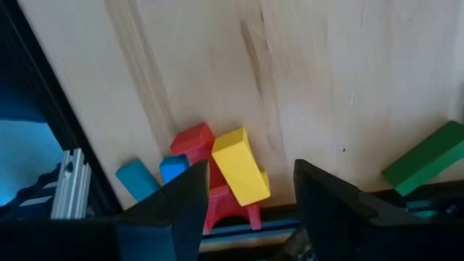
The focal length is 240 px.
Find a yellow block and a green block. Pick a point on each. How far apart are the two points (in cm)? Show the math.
Yellow block: at (241, 167), depth ≈ 19.3 cm
Green block: at (428, 156), depth ≈ 19.6 cm
Offset in the image plane ≈ 15.9 cm
Depth offset = 19.6 - 19.3 = 0.3 cm
Straight-line distance = sqrt(offset in the image plane^2 + depth offset^2) = sqrt(15.9^2 + 0.3^2) = 15.9 cm
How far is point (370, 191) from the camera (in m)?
0.229
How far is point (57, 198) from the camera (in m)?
0.211
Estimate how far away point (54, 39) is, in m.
0.192
